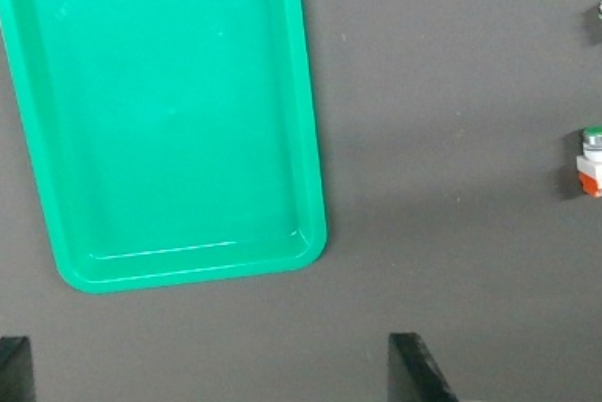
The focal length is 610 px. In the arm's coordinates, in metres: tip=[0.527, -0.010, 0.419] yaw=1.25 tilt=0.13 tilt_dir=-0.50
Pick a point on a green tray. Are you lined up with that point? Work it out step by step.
Green tray: at (162, 99)
Where the gripper would land: (250, 115)
Offset right in the image ≈ -0.082 m
Offset up in the image ≈ 0.016 m
Image right, in the arm's axes = (cos(yaw), sin(yaw)) = (cos(1.25), sin(1.25)) = (0.315, 0.949)
Image up, in the arm's axes = (-sin(yaw), cos(yaw)) = (-0.949, 0.315)
Move = offset right * image right + offset up * image up = -0.082 * (0.315, 0.949) + 0.016 * (-0.949, 0.315) = (-0.041, -0.073) m
Target = tip + move = (0.527, -0.010) + (-0.041, -0.073) = (0.486, -0.083) m
Length of the move = sqrt((-0.041)^2 + (-0.073)^2) = 0.084 m
Lined up (within 0.02 m)? 0.084 >= 0.02, so no
